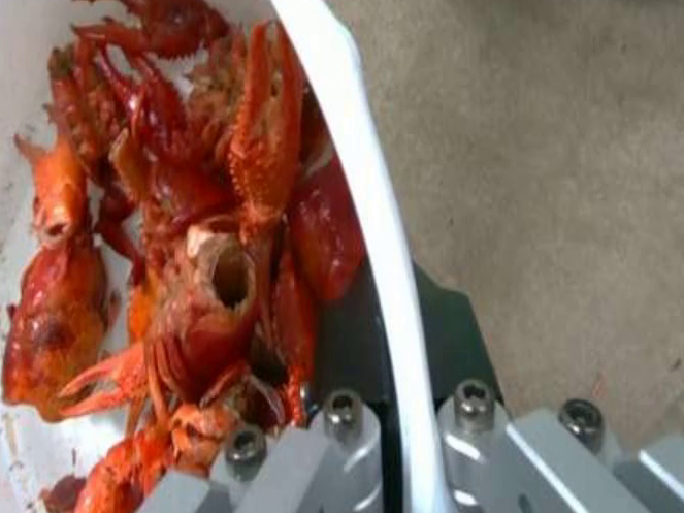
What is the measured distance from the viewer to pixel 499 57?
0.672 meters

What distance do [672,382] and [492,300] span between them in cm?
21.7

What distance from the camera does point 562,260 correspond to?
0.644 m

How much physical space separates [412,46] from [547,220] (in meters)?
0.265

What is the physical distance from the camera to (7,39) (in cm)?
18.7

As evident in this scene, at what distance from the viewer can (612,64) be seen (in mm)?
610

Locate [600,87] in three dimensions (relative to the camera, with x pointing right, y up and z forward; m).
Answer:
(0.320, 0.157, 0.617)

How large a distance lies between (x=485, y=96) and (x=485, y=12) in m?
0.085

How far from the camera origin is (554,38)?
63.9 cm

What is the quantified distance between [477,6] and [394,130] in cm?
17.0

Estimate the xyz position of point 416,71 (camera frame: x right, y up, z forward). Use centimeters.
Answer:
(10.8, 20.1, 72.9)

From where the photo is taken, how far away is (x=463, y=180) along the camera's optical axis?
0.701 m

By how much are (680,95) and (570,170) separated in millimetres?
133

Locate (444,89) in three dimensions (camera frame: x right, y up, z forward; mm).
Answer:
(145, 177, 710)

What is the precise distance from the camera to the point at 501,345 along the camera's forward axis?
682mm

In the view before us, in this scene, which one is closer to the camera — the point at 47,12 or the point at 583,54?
the point at 47,12

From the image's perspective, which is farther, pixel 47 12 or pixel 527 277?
pixel 527 277

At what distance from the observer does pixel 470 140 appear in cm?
69.4

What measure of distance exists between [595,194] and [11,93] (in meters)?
0.617

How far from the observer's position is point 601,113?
617mm
